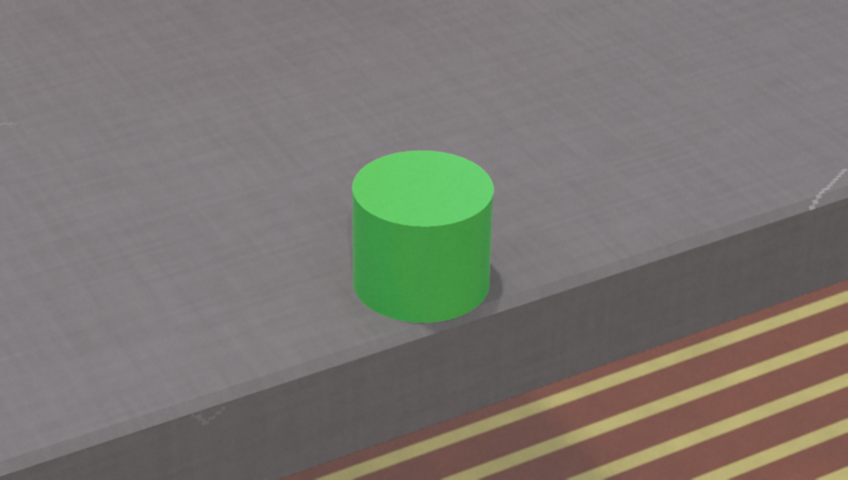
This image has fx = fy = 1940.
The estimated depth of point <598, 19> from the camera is 0.548 m.
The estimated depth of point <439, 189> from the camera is 0.425 m.
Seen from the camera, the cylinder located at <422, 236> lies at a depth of 0.414 m.
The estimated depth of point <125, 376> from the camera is 0.409 m.
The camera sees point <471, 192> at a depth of 0.424 m.
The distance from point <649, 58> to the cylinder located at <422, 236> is 0.140 m.
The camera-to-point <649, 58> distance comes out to 0.529 m.
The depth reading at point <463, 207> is 0.419 m.
